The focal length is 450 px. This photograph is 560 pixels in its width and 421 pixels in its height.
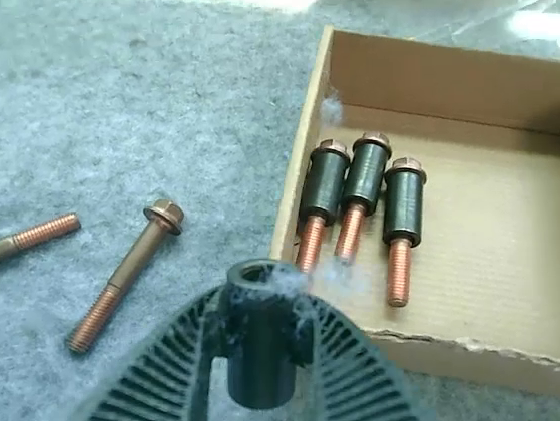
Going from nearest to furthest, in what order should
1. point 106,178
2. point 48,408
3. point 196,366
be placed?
point 196,366
point 48,408
point 106,178

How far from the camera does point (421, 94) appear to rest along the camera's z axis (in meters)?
0.25

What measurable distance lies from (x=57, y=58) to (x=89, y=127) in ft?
0.22

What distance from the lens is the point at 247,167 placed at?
24.3 centimetres

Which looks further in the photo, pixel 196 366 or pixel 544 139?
pixel 544 139

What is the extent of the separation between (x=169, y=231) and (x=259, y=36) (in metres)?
0.16

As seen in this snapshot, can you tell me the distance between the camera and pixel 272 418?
17.6 cm

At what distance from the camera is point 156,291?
20.4cm

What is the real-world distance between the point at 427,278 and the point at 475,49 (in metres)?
0.12

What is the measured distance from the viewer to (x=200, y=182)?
237 millimetres

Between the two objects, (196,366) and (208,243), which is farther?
(208,243)

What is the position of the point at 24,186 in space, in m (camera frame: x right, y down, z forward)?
(-0.130, -0.012, 0.233)

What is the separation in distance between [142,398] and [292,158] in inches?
4.56

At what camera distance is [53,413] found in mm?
176

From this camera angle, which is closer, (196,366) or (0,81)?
(196,366)

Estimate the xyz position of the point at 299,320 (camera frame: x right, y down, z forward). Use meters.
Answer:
(0.005, 0.027, 0.110)

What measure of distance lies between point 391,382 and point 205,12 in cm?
29.5

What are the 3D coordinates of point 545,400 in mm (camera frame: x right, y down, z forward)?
(108, 77, 181)

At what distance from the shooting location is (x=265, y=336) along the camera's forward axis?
11.0cm

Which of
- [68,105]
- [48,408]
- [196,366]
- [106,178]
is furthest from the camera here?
[68,105]

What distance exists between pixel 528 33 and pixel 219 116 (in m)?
0.22

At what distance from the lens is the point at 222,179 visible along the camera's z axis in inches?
9.38

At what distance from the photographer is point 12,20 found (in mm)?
306
